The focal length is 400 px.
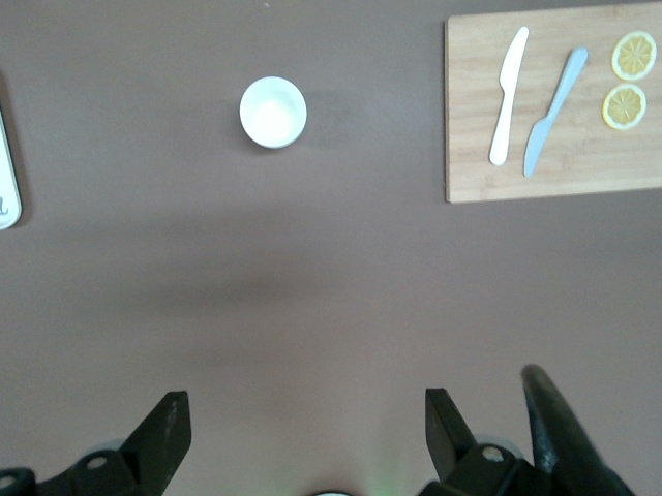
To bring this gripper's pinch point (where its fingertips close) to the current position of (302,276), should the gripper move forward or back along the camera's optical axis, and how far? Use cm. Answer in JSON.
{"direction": "forward", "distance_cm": 42.2}

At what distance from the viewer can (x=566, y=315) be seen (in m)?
0.616

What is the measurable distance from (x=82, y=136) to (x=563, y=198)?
0.673 m

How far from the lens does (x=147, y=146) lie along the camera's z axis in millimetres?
536

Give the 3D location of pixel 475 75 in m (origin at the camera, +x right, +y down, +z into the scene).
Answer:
(0.185, -0.227, 0.520)

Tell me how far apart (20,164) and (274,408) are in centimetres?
50.2

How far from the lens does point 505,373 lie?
2.082ft

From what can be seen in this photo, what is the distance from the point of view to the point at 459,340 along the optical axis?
0.618m

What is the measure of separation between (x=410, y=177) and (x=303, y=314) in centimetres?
25.3

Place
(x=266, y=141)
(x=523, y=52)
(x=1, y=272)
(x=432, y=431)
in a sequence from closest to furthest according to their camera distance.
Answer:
(x=432, y=431) → (x=266, y=141) → (x=523, y=52) → (x=1, y=272)

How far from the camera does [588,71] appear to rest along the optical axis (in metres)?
0.527

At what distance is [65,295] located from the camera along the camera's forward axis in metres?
0.577

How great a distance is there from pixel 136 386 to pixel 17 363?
177 millimetres

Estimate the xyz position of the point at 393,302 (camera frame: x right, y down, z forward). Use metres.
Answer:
(0.090, 0.079, 0.600)

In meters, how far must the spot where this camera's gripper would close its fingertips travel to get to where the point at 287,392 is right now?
0.495

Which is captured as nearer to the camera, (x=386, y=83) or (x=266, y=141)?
(x=266, y=141)

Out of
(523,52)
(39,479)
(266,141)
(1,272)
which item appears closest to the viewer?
(266,141)

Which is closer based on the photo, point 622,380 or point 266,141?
point 266,141

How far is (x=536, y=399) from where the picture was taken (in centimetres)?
11.2

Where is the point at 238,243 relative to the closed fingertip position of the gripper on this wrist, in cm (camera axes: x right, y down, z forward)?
(-12.5, -6.9, 40.7)

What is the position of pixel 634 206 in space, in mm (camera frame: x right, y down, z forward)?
(440, -64, 580)

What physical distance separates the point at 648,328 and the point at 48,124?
92.8cm

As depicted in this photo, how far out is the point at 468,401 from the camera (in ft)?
2.111

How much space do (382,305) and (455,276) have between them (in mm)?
117

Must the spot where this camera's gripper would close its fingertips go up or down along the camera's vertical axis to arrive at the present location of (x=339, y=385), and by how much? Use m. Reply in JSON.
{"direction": "down", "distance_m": 0.154}

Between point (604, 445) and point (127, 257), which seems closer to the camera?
point (127, 257)

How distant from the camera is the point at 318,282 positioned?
0.588 meters
